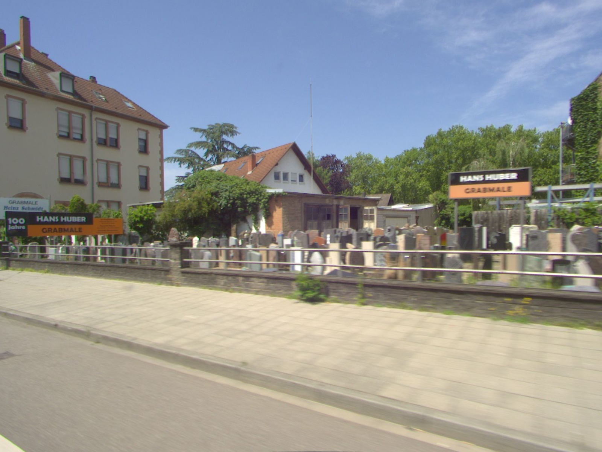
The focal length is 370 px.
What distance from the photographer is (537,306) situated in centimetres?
495

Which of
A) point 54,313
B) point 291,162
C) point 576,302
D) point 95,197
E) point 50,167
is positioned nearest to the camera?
point 576,302

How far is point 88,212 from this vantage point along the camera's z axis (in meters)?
18.7

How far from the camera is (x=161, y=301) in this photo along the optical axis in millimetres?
7445

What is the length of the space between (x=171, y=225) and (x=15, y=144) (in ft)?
43.1

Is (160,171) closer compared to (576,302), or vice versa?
(576,302)

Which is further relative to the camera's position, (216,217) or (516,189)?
(216,217)

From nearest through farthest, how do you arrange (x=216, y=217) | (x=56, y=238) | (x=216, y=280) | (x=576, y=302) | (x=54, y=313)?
(x=576, y=302) → (x=54, y=313) → (x=216, y=280) → (x=56, y=238) → (x=216, y=217)

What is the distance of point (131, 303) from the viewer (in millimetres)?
7311

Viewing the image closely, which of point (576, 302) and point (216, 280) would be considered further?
point (216, 280)

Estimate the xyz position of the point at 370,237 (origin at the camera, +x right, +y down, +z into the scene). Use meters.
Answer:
(2.74, 0.43, 14.46)

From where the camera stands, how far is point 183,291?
8.42 m

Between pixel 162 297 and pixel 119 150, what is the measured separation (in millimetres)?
29763

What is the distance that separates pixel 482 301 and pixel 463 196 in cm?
810

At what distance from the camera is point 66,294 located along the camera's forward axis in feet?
28.3

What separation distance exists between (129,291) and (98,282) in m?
2.13

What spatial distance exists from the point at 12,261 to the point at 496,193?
1784cm

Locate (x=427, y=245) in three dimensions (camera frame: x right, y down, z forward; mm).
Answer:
(4039, 586, 11652)

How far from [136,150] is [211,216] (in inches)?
643

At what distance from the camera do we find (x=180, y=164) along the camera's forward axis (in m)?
80.2

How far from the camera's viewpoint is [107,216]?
20.0 meters

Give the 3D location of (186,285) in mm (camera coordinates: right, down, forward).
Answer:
(-2772, 1385, 9029)

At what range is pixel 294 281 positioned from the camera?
23.3 ft
